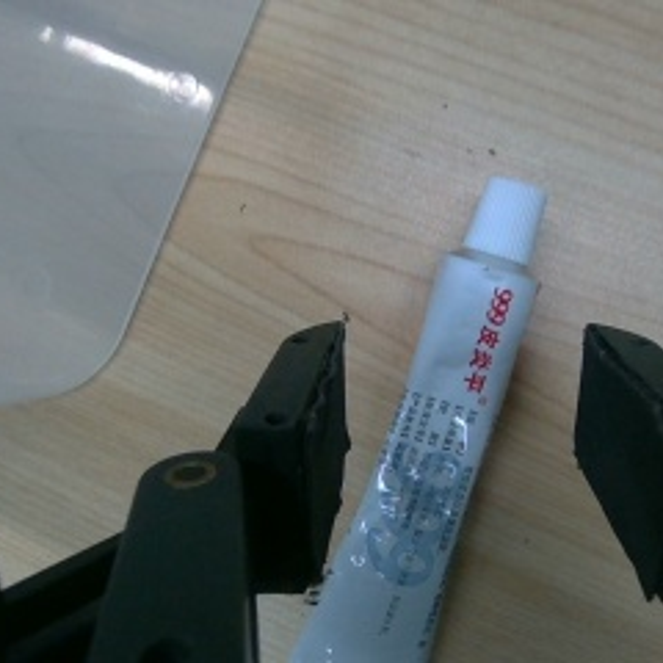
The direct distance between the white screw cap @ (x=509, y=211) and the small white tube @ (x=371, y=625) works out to 9 centimeters.
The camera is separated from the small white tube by 12 centimeters.
